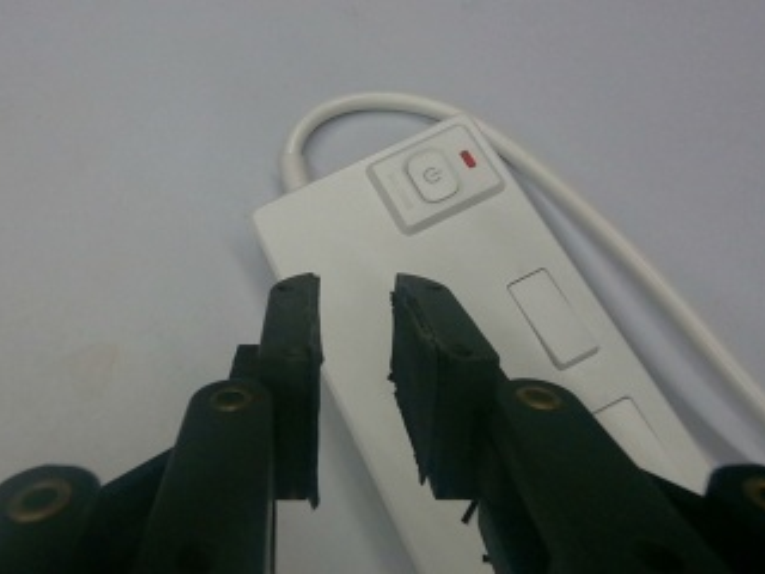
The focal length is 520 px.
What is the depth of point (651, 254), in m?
0.185
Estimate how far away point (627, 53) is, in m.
0.210
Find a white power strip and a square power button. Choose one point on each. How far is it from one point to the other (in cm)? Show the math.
White power strip: pixel (424, 211), depth ~ 16.9 cm
Square power button: pixel (436, 178), depth ~ 17.2 cm
Gap in the image plane ~ 1.2 cm
Depth gap = 17.2 - 16.9 = 0.3 cm
Distance = sqrt(gap in the image plane**2 + depth gap**2) = sqrt(1.2**2 + 0.3**2) = 1.2 cm
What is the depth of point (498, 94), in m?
0.210
